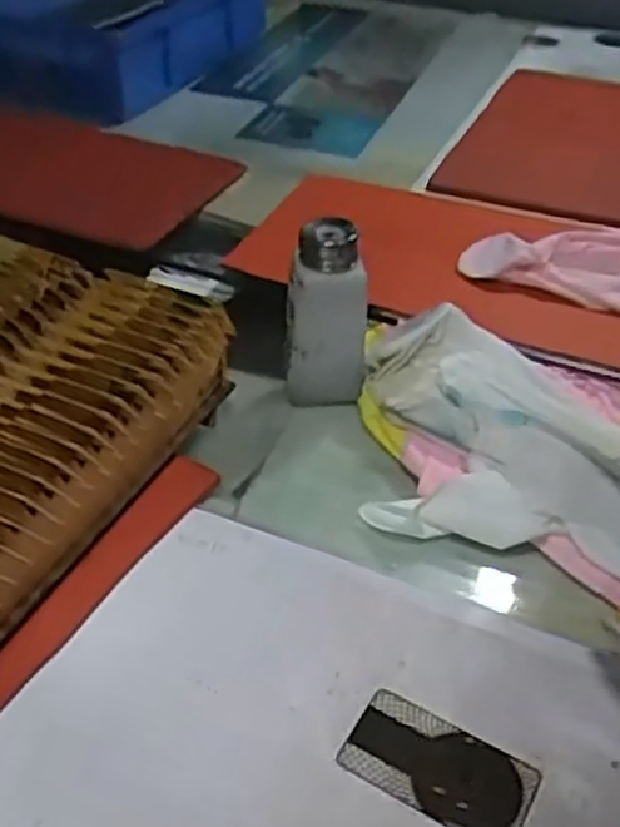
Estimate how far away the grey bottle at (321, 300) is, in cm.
60.3
